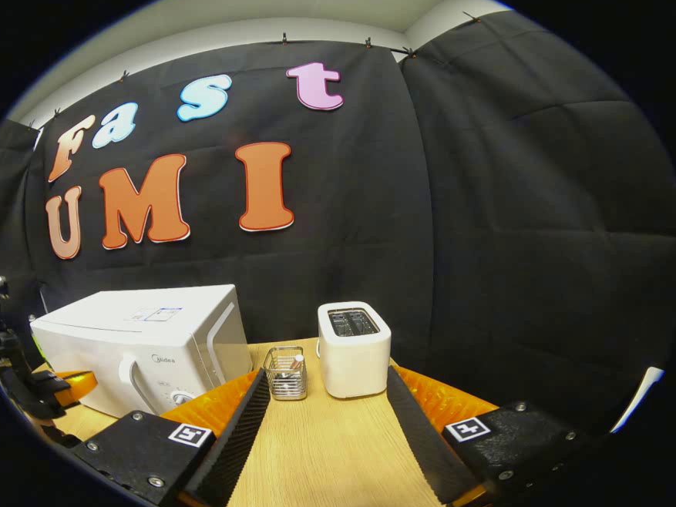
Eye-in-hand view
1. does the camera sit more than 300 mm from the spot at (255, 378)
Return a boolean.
false
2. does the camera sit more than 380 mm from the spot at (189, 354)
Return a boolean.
false
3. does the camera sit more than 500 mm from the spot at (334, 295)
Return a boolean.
true
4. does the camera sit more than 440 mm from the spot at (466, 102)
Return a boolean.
true
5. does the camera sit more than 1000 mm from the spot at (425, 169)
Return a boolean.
false
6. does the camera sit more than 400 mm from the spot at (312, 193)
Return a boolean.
true
